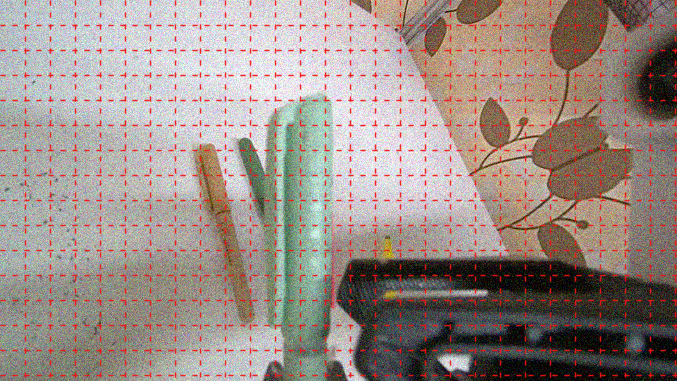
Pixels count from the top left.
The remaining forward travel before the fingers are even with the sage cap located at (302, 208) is 0.9 centimeters.
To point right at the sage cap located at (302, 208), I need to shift 0.1 centimeters to the left and 5.4 centimeters up.
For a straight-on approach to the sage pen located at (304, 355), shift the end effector 0.0 centimeters to the left and 1.7 centimeters up.
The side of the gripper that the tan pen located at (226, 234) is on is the left.
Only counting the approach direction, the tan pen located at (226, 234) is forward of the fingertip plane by 12.4 centimeters.
